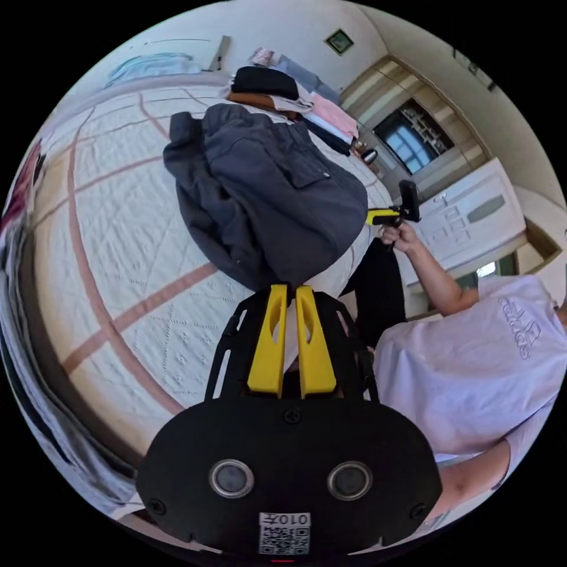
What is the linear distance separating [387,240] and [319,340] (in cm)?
44.4

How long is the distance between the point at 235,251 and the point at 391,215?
404 mm

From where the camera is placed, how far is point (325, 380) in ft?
0.21

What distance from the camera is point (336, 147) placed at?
58.9 centimetres

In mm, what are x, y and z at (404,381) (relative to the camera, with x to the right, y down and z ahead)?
(249, 190, 258)

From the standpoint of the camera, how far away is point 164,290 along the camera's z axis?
12.6 centimetres

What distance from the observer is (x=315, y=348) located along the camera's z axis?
0.08m

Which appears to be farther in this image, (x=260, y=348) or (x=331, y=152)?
(x=331, y=152)

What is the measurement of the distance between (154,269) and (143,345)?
6.9 cm

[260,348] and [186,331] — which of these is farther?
[186,331]

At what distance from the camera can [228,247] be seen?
0.15 m

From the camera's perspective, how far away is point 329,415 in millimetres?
46

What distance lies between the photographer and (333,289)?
11.19 inches

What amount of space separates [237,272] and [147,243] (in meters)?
0.10

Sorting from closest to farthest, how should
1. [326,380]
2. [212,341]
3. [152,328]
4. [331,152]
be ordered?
[326,380] → [152,328] → [212,341] → [331,152]

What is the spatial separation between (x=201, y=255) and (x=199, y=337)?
0.265ft

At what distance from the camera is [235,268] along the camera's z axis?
15.4 centimetres

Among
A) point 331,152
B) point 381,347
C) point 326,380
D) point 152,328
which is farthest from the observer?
point 331,152

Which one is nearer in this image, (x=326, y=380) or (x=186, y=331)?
(x=326, y=380)

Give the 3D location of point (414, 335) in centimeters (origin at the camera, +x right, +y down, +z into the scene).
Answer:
(31.1, 11.0, 31.5)

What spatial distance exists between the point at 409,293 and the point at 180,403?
307.7cm

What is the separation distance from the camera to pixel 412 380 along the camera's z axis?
24.7 cm

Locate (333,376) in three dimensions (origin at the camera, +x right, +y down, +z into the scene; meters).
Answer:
(0.021, 0.038, 0.064)
